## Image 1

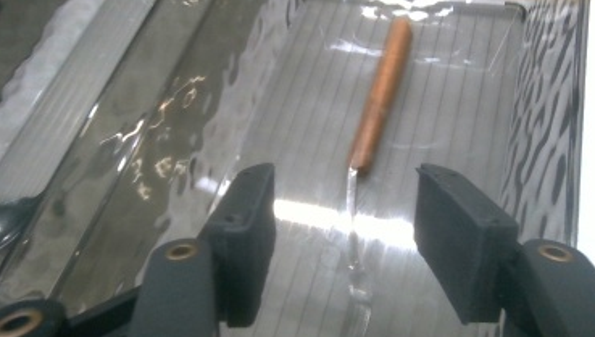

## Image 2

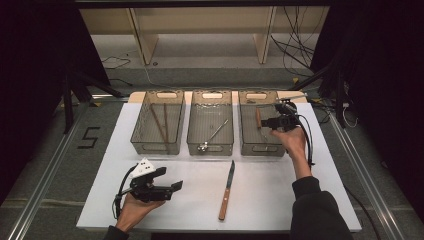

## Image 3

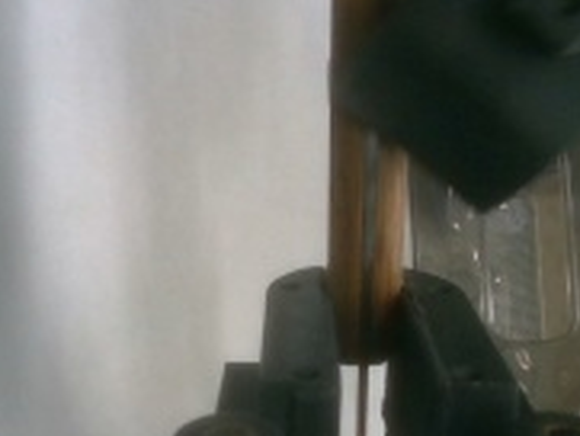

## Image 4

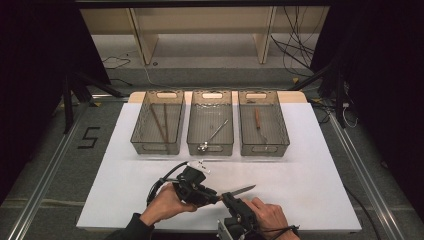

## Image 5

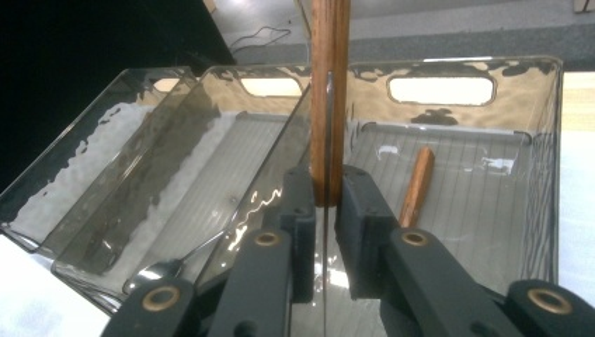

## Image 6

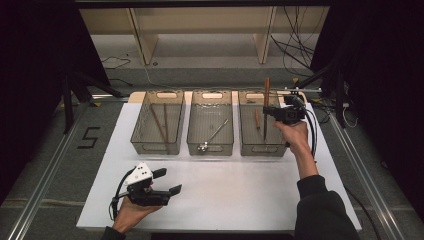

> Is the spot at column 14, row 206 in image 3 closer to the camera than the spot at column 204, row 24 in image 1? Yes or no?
Yes.
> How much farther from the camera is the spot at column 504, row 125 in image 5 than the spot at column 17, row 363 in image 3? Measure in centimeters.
14.7 centimeters.
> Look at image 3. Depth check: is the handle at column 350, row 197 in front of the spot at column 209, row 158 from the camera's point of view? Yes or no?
Yes.
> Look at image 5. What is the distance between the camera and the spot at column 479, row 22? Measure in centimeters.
127.4 centimeters.
